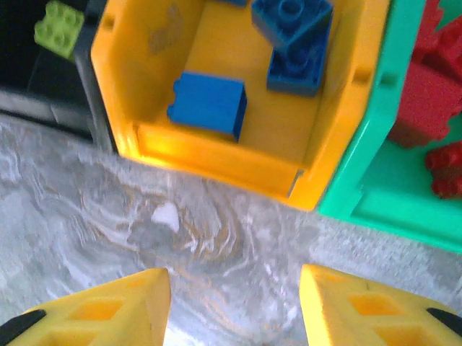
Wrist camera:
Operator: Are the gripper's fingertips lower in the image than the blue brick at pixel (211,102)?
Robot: Yes.
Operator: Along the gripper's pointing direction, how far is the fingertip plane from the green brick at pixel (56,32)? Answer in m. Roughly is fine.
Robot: About 0.15 metres along the axis.
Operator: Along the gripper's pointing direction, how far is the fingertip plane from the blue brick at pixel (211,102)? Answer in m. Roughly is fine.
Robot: About 0.10 metres along the axis.
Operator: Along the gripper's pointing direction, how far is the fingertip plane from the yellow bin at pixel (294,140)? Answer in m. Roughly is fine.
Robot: About 0.11 metres along the axis.
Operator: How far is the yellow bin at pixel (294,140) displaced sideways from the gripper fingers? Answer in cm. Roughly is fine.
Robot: 4 centimetres to the right or so.
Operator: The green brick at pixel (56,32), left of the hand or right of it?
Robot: Left, judging by the image.
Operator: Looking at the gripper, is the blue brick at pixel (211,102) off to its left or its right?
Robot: Easy: left.
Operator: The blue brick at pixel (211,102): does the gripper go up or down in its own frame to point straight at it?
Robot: To aim directly at the blue brick at pixel (211,102), the end effector must shift, in its own frame, up.
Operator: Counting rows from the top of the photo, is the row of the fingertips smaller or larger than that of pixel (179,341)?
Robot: The row number is smaller for the fingertips.
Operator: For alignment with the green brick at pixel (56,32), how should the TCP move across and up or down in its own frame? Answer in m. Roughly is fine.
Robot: The gripper should go 0.12 metres to the left and 0.08 metres up.
